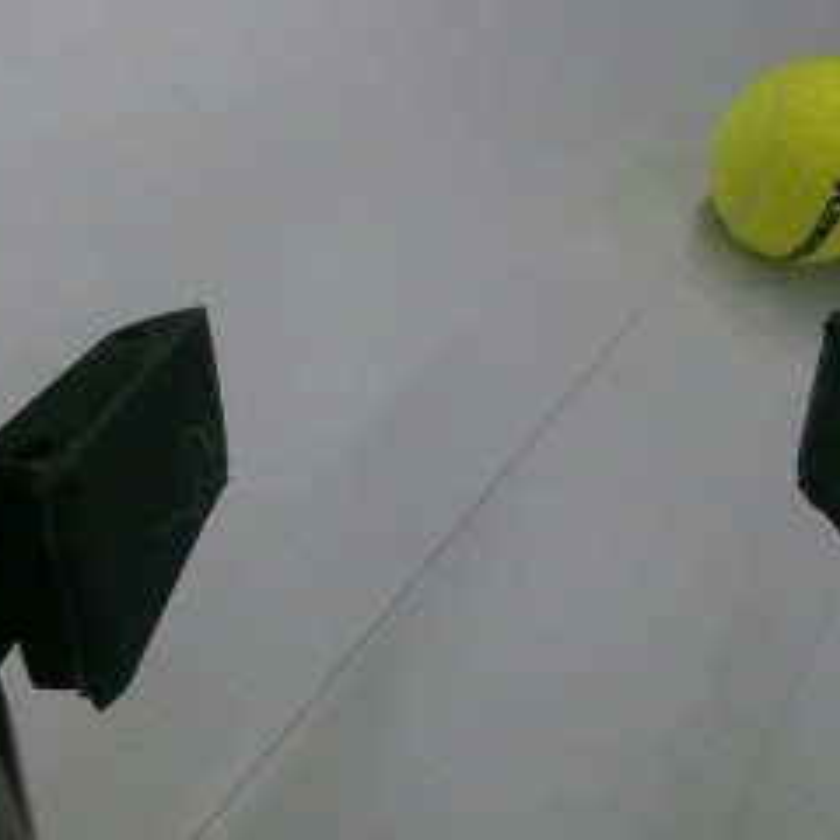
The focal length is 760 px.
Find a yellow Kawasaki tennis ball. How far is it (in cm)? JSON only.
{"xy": [824, 134], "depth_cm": 22.7}
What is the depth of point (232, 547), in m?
0.186
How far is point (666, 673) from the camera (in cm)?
18.9
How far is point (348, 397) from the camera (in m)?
0.215
